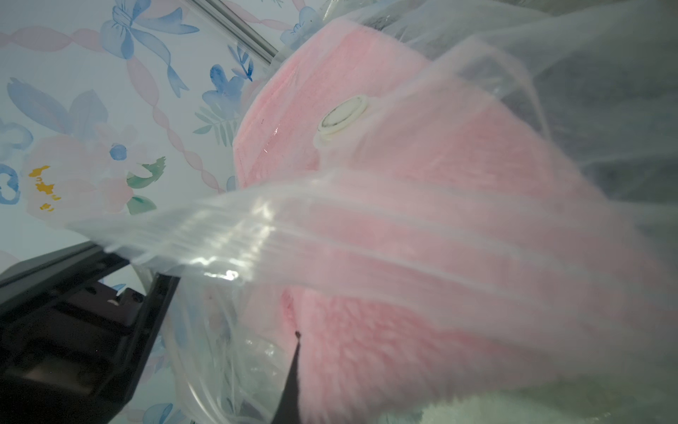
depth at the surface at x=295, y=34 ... 0.564 m
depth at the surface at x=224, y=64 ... 0.595 m
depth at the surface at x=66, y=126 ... 0.428 m
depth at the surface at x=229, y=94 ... 0.609 m
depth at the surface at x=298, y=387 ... 0.064 m
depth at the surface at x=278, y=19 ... 0.545 m
